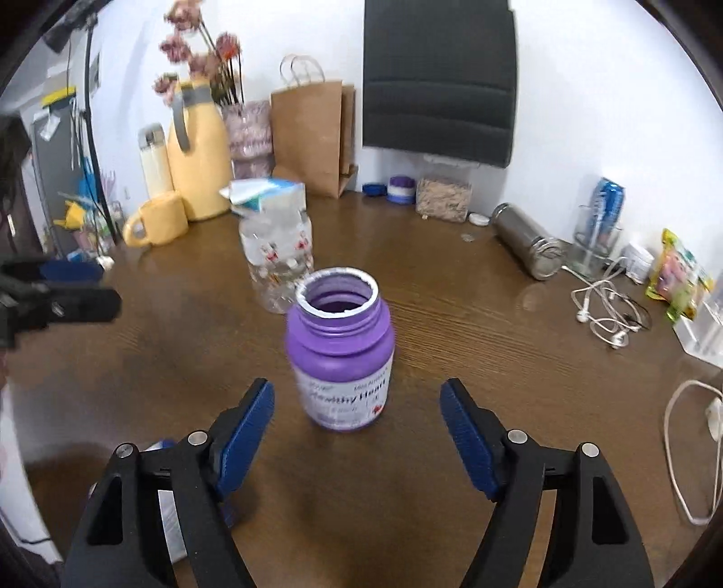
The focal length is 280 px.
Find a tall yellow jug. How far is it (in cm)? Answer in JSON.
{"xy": [197, 168], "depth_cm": 43.1}
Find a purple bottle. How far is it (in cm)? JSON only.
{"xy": [340, 358], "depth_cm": 13.5}
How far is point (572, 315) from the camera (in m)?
0.274
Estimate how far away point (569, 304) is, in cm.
29.1
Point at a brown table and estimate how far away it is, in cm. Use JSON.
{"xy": [475, 362], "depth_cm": 22.7}
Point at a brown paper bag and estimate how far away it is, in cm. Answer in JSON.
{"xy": [312, 136], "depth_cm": 50.7}
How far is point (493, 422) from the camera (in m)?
0.080
